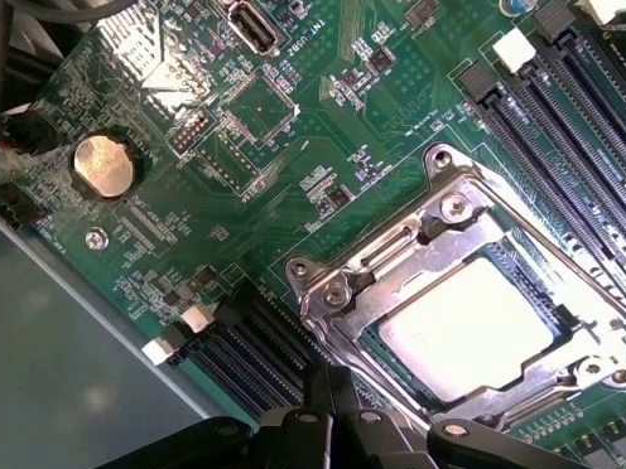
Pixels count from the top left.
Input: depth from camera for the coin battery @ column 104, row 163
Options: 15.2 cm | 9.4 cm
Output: 15.2 cm
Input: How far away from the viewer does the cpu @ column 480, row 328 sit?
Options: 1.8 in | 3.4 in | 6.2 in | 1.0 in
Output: 6.2 in
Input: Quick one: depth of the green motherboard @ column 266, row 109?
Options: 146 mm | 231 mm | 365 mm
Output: 146 mm
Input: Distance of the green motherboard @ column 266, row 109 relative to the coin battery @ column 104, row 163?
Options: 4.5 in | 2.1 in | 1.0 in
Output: 2.1 in
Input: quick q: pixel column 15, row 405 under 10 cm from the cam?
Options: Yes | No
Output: No
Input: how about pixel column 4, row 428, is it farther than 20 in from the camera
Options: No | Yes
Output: No
